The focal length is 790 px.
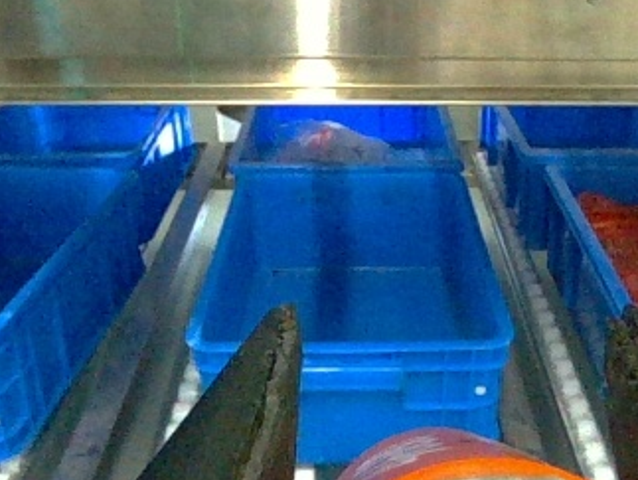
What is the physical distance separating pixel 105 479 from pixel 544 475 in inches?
33.17

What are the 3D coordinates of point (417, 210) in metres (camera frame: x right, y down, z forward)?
(0.143, -0.046, 1.158)

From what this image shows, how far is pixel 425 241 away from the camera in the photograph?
118.0 centimetres

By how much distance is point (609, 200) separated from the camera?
112.3 cm

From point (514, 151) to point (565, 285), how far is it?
0.969 ft

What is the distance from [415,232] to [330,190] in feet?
0.47

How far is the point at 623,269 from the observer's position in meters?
1.03

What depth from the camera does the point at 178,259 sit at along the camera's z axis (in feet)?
4.01

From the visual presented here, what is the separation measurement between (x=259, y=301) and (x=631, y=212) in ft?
1.76

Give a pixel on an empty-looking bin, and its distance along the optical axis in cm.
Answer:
[358,271], 118.5 cm

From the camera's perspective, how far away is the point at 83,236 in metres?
1.01

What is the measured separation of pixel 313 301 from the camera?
112.8 cm

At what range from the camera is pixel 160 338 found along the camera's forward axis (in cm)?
107.1

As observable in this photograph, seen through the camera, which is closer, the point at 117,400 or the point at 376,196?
the point at 117,400

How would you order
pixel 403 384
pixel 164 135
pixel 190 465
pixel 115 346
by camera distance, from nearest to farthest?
pixel 190 465
pixel 403 384
pixel 115 346
pixel 164 135

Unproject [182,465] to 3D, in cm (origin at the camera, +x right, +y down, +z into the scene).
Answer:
(-1.2, 2.0, 7.3)

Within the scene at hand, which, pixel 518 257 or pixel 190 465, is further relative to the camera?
pixel 518 257

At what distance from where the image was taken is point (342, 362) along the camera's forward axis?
773 mm
